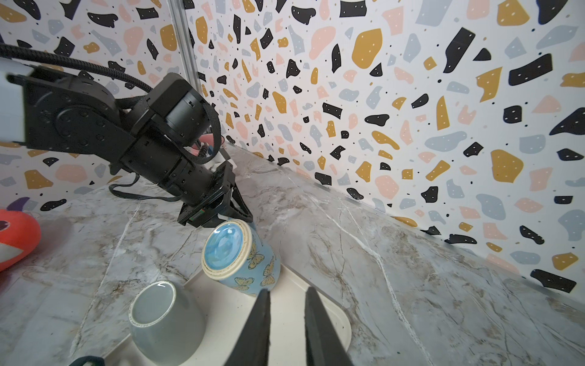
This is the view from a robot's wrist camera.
fingertip plane to the blue butterfly mug = 131 mm
the blue butterfly mug horizontal side vs hand = left
